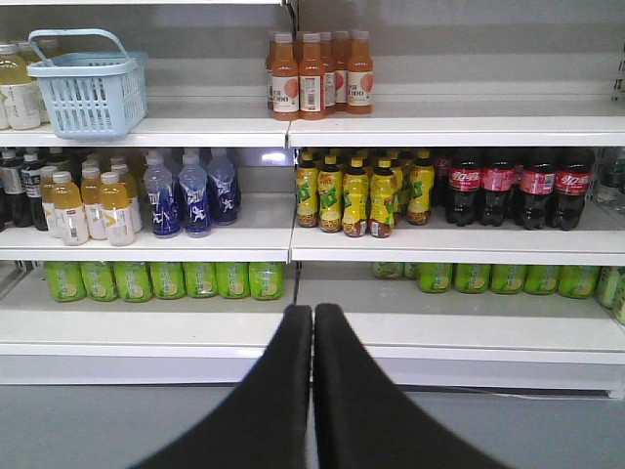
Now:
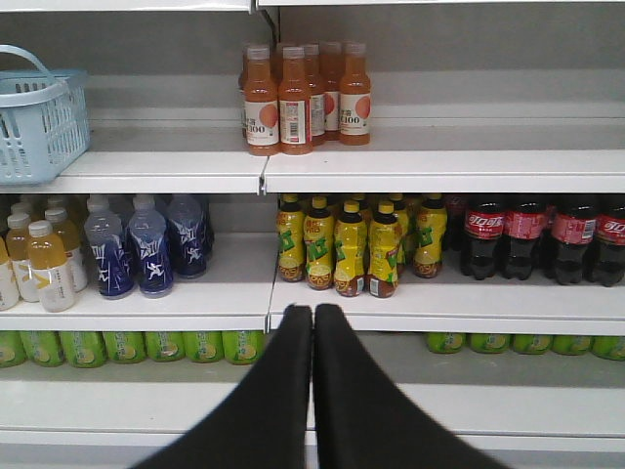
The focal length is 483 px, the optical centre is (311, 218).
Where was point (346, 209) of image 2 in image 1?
[352, 164]
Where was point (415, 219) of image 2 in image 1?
[409, 176]
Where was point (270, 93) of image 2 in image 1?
[293, 70]
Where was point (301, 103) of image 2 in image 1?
[317, 78]
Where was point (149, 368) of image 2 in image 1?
[188, 303]
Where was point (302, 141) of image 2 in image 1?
[317, 109]
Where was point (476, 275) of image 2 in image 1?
[458, 222]
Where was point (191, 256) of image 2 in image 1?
[226, 206]
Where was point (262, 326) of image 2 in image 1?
[284, 258]
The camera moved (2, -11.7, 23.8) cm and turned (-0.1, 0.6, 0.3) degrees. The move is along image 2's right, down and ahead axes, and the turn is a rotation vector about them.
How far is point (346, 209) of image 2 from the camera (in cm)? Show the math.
In image 1: (352, 164)
Lens distortion: small
Corrected for the turn = (352, 164) rotated by (0.1, -0.6, -0.3) degrees = (347, 163)
Parallax in y = 163 − 209 = -46 px
Pixels from centre = 163 − 218 = -55 px
Depth = (focal length × move down − pixels from centre × move ahead) ÷ parallax = (483 × (-11.7) − (-55) × 23.8) ÷ (-46) = (-5651.1 − (-1309)) ÷ (-46) = -4342.1 ÷ (-46) = 94.4 cm
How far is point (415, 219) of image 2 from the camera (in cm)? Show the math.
In image 1: (409, 176)
Lens distortion: small
Corrected for the turn = (409, 176) rotated by (0.1, -0.6, -0.3) degrees = (404, 175)
Parallax in y = 175 − 219 = -44 px
Pixels from centre = 175 − 218 = -43 px
Depth = (focal length × move down − pixels from centre × move ahead) ÷ parallax = (483 × (-11.7) − (-43) × 23.8) ÷ (-44) = (-5651.1 − (-1023.4)) ÷ (-44) = -4627.7 ÷ (-44) = 105.2 cm
